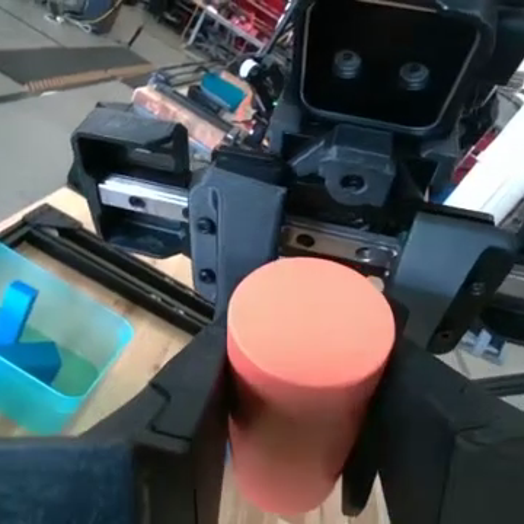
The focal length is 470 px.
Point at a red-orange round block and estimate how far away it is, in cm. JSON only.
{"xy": [310, 315], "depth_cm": 8.7}
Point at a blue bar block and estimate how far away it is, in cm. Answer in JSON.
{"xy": [19, 299], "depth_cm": 44.0}
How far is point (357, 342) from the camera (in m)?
0.083
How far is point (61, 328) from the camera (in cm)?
51.3
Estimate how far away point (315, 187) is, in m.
0.162
